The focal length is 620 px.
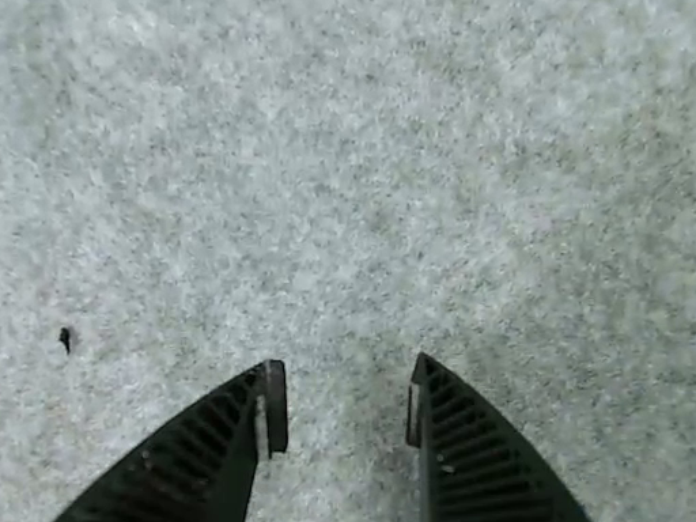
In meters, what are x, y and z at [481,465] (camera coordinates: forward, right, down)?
(0.097, 0.021, 0.032)

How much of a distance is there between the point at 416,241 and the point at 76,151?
91 millimetres

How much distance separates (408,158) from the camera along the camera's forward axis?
6.28 inches

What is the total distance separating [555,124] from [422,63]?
0.037 meters

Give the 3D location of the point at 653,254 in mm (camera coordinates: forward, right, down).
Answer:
(162, 77, -1)

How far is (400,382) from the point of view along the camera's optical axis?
0.526 feet

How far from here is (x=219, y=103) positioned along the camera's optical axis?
0.525ft

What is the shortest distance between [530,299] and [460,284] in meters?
0.018

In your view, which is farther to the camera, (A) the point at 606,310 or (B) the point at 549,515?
(A) the point at 606,310

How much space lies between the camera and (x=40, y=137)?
15.6 cm

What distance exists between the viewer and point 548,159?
0.160 m

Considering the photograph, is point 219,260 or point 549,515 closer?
point 549,515

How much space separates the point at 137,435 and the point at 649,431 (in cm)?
13.2

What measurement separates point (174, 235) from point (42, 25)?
0.204 ft

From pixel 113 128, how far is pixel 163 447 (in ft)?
0.305

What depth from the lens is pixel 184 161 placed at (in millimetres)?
160

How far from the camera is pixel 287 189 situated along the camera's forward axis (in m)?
0.161

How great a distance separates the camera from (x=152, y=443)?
99 millimetres

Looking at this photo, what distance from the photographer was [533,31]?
159mm

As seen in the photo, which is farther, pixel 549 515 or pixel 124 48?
pixel 124 48

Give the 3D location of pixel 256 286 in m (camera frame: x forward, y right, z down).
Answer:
(0.160, -0.024, 0.007)
